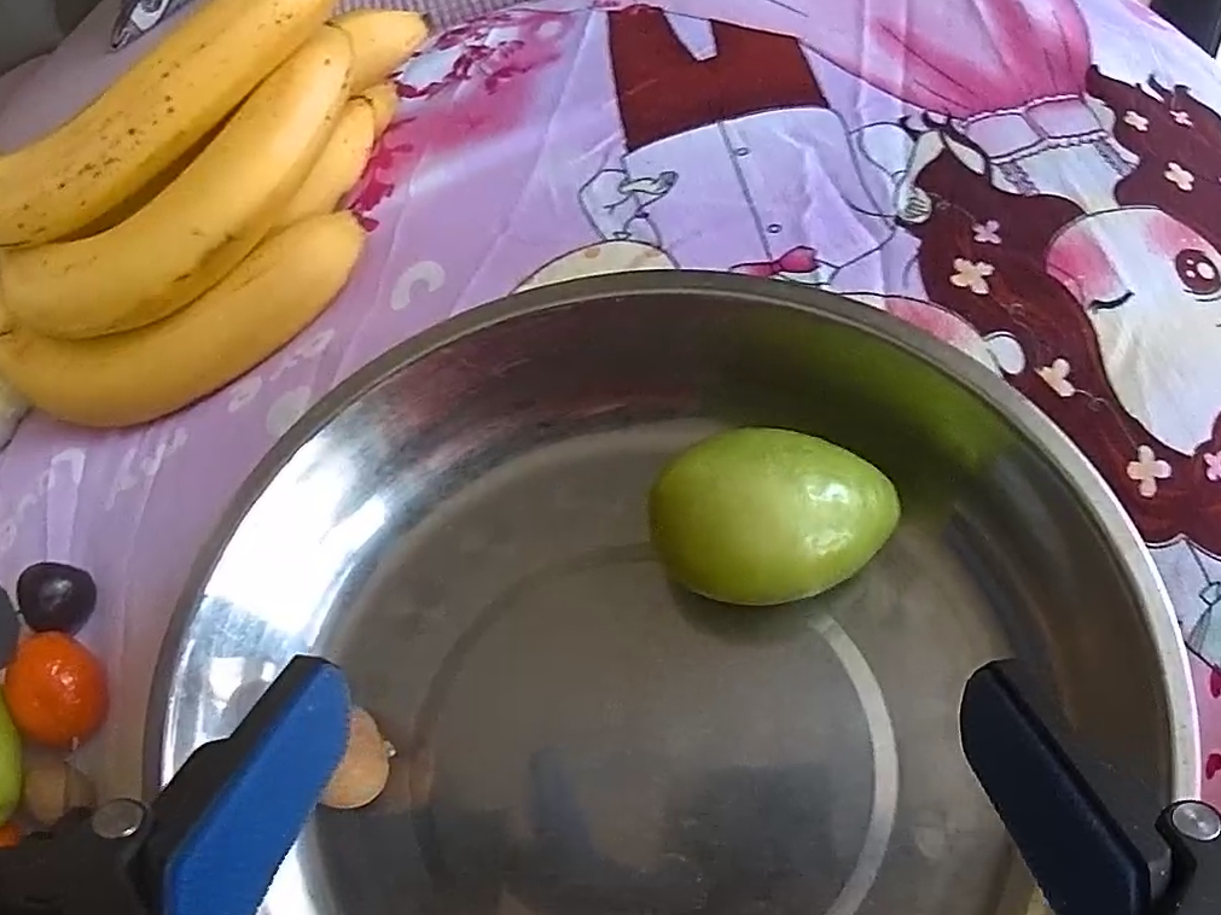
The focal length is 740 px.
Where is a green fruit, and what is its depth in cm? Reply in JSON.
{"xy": [759, 517], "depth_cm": 14.8}
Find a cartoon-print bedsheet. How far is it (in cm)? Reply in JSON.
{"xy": [953, 135], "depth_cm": 23.9}
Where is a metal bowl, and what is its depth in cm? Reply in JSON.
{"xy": [685, 881], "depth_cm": 14.6}
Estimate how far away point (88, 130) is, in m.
0.179
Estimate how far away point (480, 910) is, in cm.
14.8
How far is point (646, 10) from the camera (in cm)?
31.3
